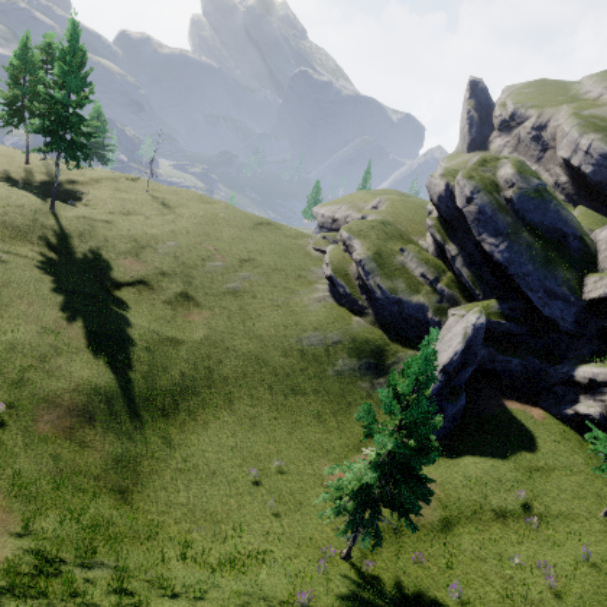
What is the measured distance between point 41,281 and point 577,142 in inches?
2139

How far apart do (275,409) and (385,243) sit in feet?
61.5

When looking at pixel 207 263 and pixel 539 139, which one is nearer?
pixel 207 263

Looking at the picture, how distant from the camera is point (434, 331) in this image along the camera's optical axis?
50.9ft

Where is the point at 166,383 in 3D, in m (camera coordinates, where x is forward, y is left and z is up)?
(29.61, 8.07, -4.82)

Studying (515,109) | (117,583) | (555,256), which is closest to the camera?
(117,583)

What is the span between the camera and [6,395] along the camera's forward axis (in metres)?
23.1

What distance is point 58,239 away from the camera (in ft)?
126

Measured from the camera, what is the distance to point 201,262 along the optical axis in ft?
140

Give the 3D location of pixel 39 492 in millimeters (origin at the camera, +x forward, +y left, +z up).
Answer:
(19435, 9917, -7186)

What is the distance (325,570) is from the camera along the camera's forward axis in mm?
17943

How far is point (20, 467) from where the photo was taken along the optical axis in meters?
20.1

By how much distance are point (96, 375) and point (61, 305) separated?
279 inches

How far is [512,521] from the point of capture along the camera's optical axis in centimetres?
2230

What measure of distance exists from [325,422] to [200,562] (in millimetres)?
13626

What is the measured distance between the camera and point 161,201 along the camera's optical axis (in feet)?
178

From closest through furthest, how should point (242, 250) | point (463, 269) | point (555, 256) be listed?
point (555, 256) → point (463, 269) → point (242, 250)

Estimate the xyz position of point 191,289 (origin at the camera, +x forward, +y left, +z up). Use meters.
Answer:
(38.89, 8.78, 1.18)

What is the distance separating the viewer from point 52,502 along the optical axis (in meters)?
19.3

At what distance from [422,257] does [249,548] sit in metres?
26.7

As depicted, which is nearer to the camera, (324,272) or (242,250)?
(324,272)

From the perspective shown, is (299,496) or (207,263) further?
(207,263)

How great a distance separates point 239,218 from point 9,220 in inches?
917
